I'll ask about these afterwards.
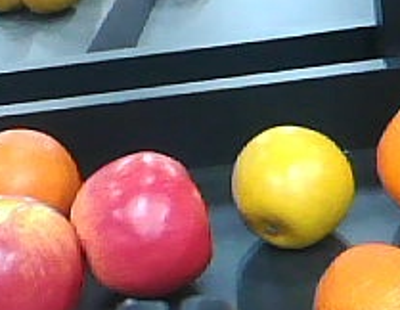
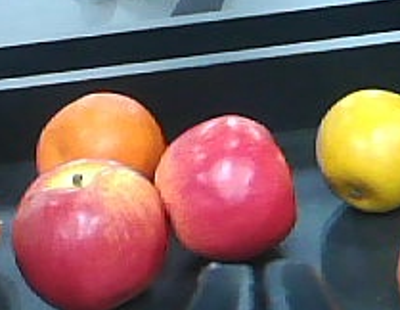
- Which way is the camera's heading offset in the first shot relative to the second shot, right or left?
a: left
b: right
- b
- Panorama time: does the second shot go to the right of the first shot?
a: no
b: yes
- a
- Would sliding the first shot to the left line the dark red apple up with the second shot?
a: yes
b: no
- b
